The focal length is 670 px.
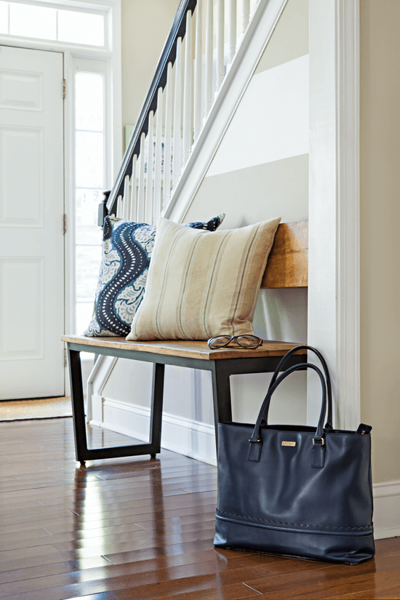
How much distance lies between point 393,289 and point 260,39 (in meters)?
1.13

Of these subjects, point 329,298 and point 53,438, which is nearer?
point 329,298

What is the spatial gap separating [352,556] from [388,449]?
1.22 ft

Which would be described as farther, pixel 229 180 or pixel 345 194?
pixel 229 180

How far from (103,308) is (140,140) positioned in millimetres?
1051

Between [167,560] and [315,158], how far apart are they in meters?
1.07

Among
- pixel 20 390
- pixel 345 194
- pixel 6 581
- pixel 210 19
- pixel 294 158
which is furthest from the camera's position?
pixel 20 390

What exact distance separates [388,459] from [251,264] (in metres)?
0.69

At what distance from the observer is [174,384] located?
287 cm

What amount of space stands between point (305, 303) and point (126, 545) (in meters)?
0.93

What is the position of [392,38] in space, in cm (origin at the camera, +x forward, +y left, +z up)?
(179, -51, 70)

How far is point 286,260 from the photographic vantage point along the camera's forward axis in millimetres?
2086

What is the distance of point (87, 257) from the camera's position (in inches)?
182

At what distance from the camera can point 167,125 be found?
3014 mm

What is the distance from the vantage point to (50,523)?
6.02 feet

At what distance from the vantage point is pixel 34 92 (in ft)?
14.7

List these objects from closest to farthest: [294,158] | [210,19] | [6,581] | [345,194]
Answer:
1. [6,581]
2. [345,194]
3. [294,158]
4. [210,19]

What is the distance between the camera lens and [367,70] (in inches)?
69.4

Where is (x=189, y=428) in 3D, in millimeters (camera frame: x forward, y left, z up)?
(2707, 42, -518)

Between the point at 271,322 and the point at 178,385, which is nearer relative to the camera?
the point at 271,322

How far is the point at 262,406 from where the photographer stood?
61.9 inches

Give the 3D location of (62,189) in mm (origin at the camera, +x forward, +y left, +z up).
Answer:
(4543, 931, 747)

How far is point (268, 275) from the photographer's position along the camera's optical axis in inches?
85.4
